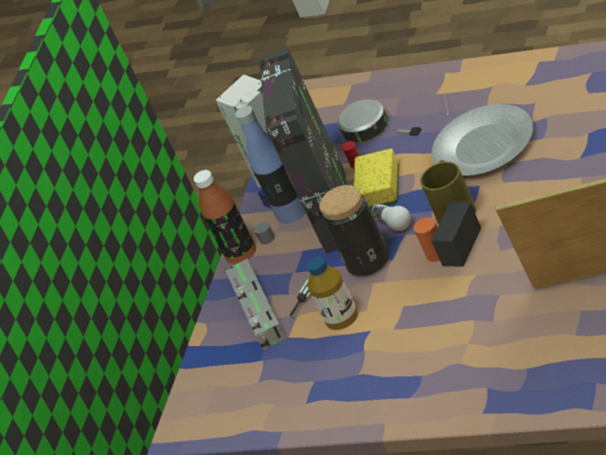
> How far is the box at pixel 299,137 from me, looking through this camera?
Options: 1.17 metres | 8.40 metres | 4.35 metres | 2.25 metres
4.35 metres
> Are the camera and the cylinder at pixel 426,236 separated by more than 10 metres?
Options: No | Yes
No
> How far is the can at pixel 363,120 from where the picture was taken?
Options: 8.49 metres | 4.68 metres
4.68 metres
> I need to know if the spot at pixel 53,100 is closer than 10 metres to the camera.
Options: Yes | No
Yes
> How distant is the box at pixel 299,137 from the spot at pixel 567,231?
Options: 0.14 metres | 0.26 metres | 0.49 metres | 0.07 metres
0.49 metres
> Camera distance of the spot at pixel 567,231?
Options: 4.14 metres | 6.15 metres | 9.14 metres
4.14 metres
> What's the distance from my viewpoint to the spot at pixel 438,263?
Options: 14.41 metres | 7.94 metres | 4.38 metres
4.38 metres
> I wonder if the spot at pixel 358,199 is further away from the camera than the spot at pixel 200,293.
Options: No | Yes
No
